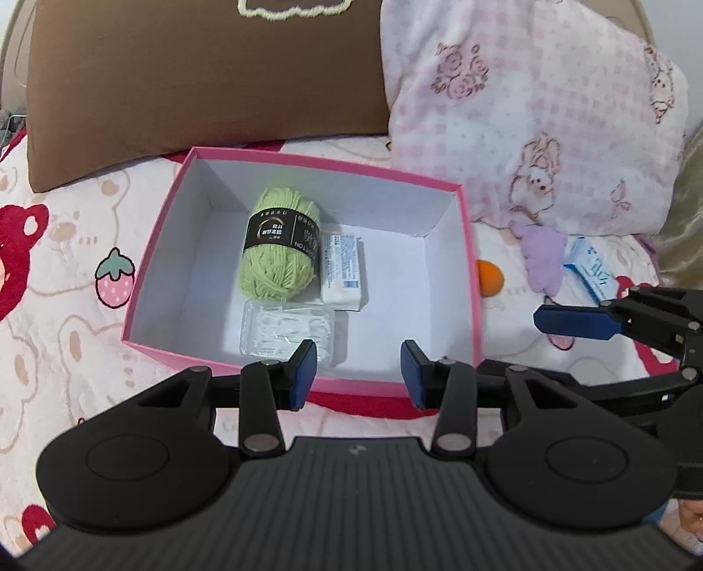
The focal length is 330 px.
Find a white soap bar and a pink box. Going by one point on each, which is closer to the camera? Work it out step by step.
White soap bar: pixel (343, 272), depth ≈ 35.4 cm
Pink box: pixel (145, 281), depth ≈ 23.7 cm
Depths: 23.7 < 35.4
Answer: pink box
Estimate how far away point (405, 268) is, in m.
0.395
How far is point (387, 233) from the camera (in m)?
0.411
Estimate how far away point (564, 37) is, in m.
0.286
